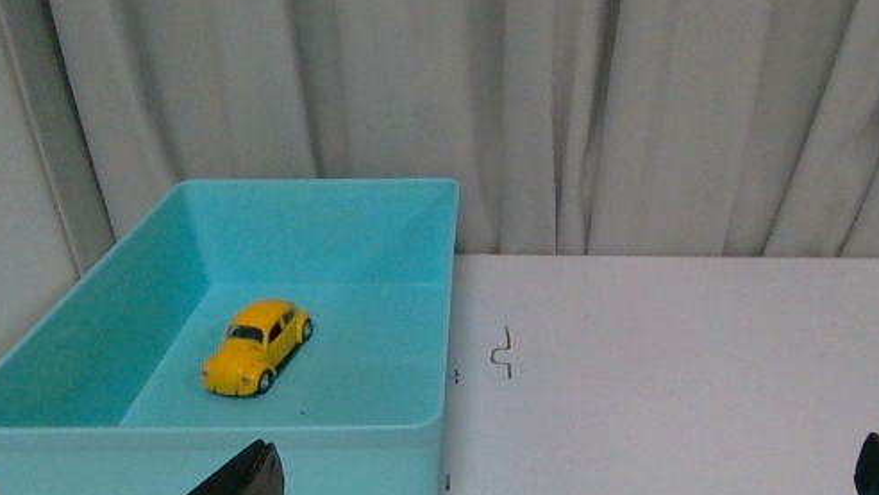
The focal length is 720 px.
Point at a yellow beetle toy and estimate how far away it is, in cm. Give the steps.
Location: (258, 349)
Edge pixels: (220, 396), (288, 302)
Size in pixels = √((288 − 220)² + (396 − 302)²) = 116 px
Actual size ≈ 8.3 cm
Distance from the camera = focal length × actual size / size in pixels = 720 × 8.3 / 116 = 51.5 cm
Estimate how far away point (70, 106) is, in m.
0.573
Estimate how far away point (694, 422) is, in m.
0.490
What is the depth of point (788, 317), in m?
0.635
